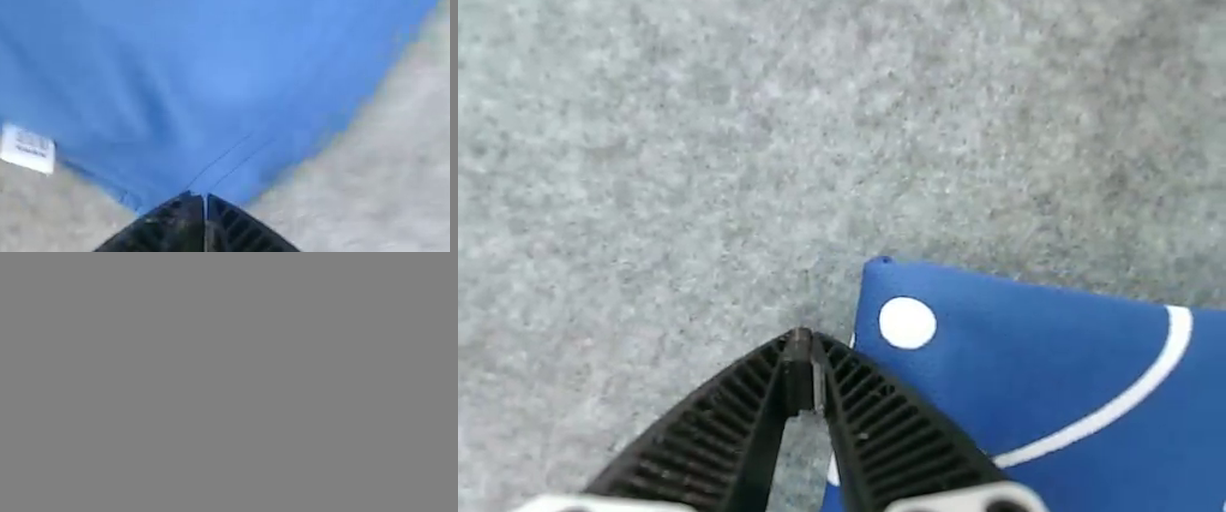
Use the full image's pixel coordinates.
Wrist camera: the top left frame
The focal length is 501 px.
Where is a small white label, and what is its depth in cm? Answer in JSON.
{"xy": [27, 149], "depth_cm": 17.7}
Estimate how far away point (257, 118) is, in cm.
16.6
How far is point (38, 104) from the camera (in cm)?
17.0
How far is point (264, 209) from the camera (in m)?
0.185
